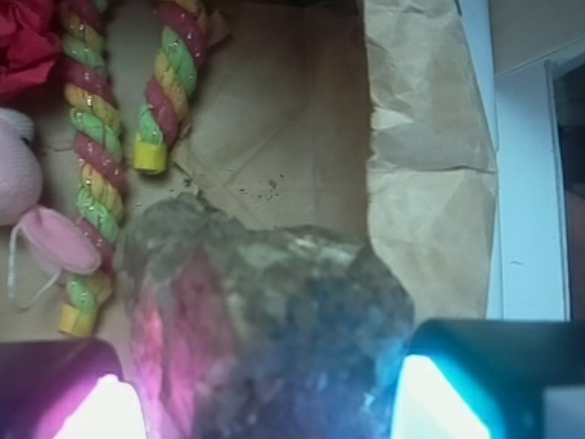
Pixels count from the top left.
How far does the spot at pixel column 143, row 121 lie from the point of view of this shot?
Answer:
approximately 0.183 m
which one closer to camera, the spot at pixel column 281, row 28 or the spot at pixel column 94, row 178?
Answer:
the spot at pixel column 94, row 178
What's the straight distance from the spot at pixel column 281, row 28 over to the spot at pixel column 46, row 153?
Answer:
approximately 0.107 m
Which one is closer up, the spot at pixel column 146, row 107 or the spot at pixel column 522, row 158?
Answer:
the spot at pixel column 146, row 107
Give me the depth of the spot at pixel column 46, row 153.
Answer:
approximately 0.189 m
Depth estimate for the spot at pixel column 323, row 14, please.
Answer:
approximately 0.203 m
